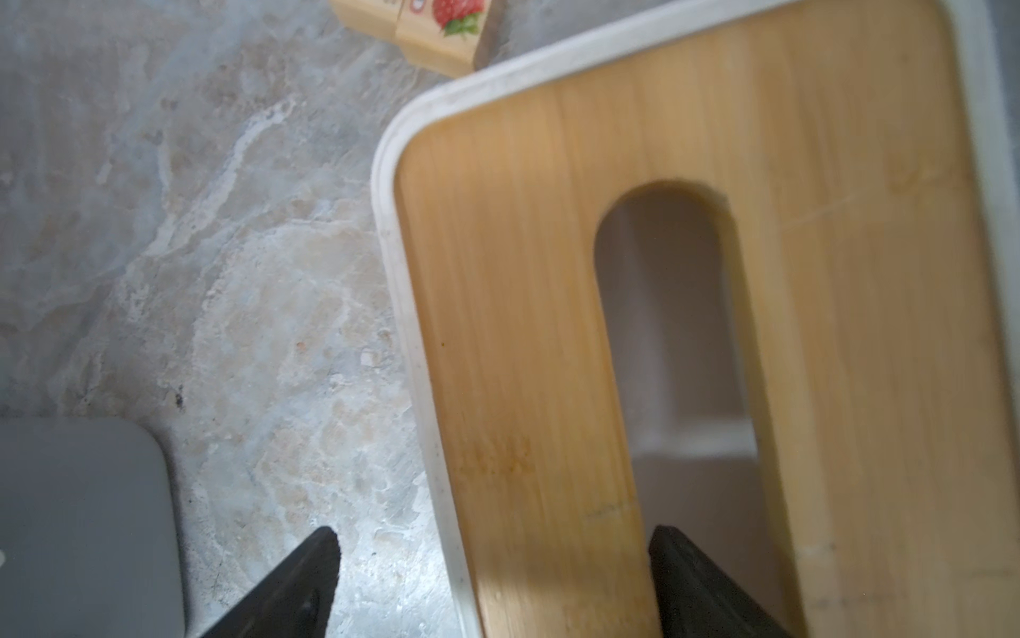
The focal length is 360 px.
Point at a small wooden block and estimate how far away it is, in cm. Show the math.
Location: (444, 30)
Opposite edges: (396, 38), (495, 38)
Apparent span = 495 - 396 = 99 px
Physical span ≈ 3.7 cm
Depth = focal length * physical span / apparent span = 360 * 3.7 / 99 = 13.5 cm
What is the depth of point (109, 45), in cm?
16.5
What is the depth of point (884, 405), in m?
0.076
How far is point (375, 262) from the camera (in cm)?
15.3
